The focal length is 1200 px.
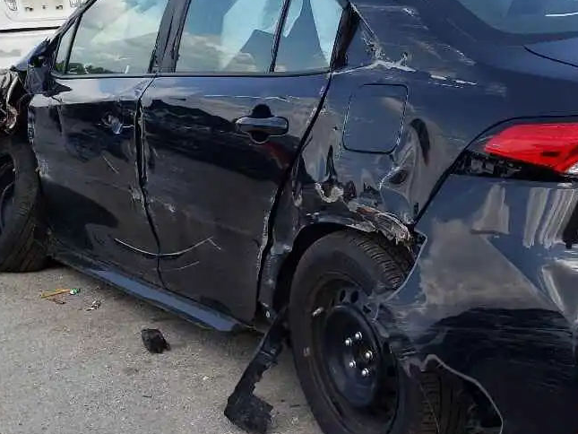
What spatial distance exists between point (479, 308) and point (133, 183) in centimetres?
206

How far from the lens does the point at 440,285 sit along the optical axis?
302 cm

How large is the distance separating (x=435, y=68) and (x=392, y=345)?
0.75 metres

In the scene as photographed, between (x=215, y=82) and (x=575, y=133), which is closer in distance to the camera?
(x=575, y=133)

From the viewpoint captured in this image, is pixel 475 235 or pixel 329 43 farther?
pixel 329 43

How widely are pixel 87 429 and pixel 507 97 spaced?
6.67 feet

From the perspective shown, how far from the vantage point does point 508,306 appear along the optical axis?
2868 mm

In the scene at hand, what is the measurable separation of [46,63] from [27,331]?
1198mm

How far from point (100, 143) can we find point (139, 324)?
84 centimetres

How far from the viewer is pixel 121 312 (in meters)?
5.39

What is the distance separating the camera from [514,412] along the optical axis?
2891 mm

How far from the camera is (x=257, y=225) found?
12.9ft

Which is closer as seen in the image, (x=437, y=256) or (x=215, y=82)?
(x=437, y=256)

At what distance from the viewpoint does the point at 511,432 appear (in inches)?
115

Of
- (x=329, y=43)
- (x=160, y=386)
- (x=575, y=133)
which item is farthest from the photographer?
(x=160, y=386)

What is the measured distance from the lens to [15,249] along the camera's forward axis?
19.1 feet

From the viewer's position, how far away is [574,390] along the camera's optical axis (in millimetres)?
2760

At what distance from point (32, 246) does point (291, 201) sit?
7.88 ft

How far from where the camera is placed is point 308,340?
3801mm

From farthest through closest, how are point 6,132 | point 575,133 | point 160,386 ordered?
point 6,132
point 160,386
point 575,133

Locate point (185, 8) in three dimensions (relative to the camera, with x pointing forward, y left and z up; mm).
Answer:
(4475, 370, 759)

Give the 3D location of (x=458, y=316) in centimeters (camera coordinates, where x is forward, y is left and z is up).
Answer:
(297, -42, -25)

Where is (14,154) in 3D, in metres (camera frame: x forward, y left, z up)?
(5.73, 1.26, 0.28)
